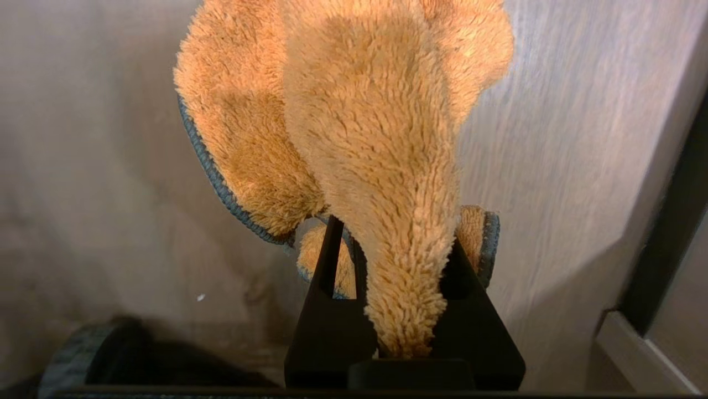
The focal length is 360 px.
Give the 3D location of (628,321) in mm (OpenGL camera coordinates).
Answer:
(386, -178, -483)

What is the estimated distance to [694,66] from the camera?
0.381 meters

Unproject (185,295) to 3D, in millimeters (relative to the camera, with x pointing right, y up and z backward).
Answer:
(-230, -140, -491)

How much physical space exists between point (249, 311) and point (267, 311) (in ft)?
0.085

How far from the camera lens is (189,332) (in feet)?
1.699

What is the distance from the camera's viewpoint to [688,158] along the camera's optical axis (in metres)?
0.403

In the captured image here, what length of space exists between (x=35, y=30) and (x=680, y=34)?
2.179 feet

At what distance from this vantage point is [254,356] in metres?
0.539

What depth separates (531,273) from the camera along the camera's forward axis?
0.492m

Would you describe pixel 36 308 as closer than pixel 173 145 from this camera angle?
No

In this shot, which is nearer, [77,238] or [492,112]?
[492,112]

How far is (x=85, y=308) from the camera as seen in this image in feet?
1.638

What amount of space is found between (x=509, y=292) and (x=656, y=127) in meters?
0.271

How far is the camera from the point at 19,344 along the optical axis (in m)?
0.525

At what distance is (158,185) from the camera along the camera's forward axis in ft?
1.392

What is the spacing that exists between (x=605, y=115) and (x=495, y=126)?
0.423ft

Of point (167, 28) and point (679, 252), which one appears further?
point (679, 252)
